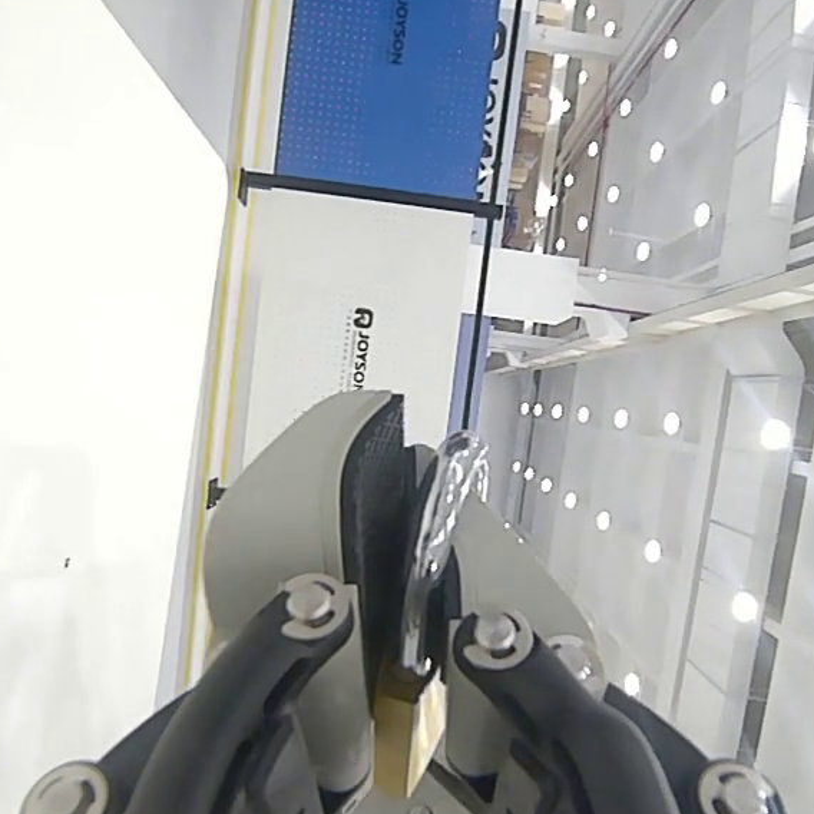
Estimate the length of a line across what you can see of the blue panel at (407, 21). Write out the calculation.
Actual size ~ 89.1 cm
Edges: (293, 7), (492, 33)
Apparent size = sqrt((492 - 293)**2 + (33 - 7)**2) = 201 px
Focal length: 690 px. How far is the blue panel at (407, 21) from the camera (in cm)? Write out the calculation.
Depth = focal length * actual size / apparent size = 690 * 89.1 / 201 = 305.9 cm
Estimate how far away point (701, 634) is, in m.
7.591
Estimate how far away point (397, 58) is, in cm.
300.6
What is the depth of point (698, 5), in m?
6.260
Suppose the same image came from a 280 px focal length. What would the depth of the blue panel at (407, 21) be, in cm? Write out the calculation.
Depth = focal length * actual size / apparent size = 280 * 89.1 / 201 = 124.1 cm
